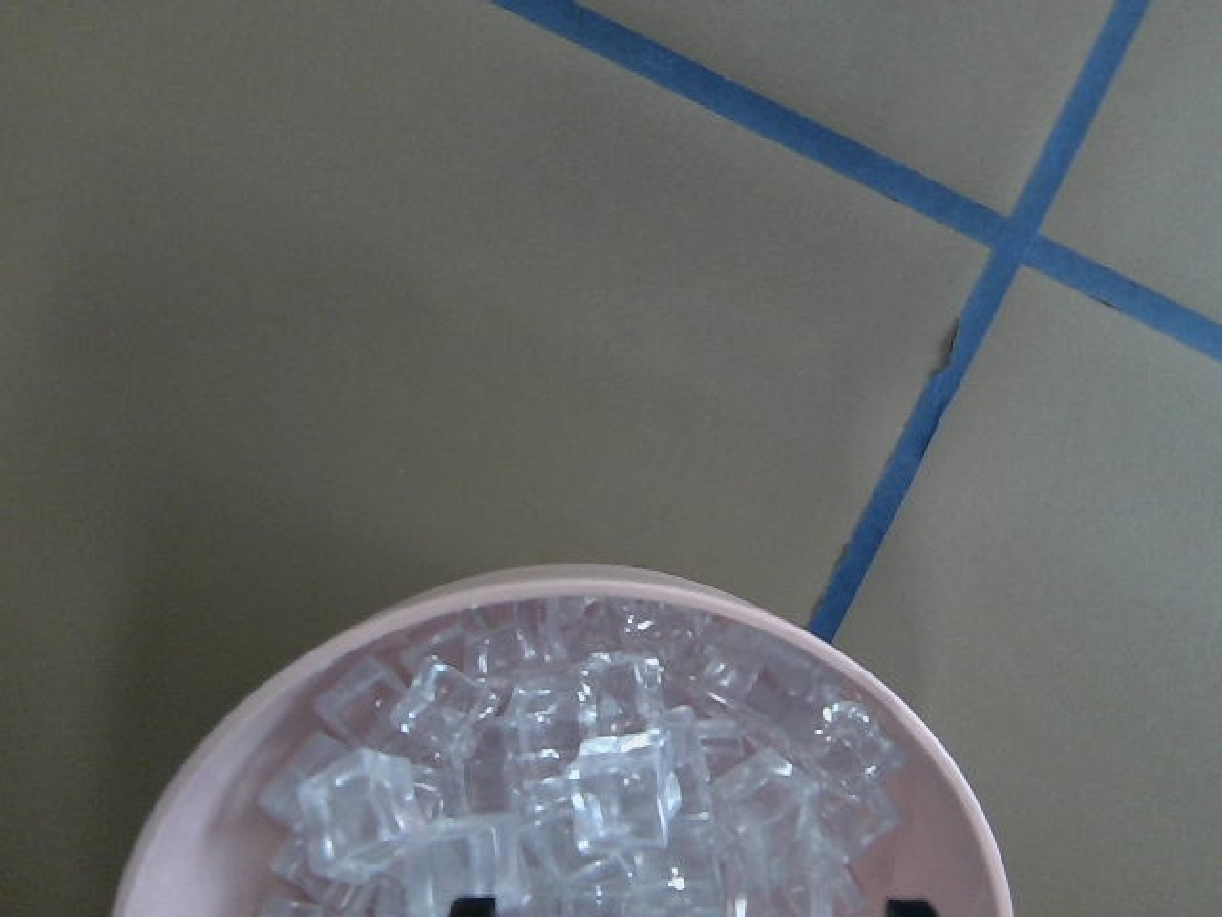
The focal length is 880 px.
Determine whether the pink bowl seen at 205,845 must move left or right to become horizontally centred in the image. right
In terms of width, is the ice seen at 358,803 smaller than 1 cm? no
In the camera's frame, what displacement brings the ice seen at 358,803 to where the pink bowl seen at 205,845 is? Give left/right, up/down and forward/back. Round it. 4 cm to the left, then 1 cm down, then 0 cm forward
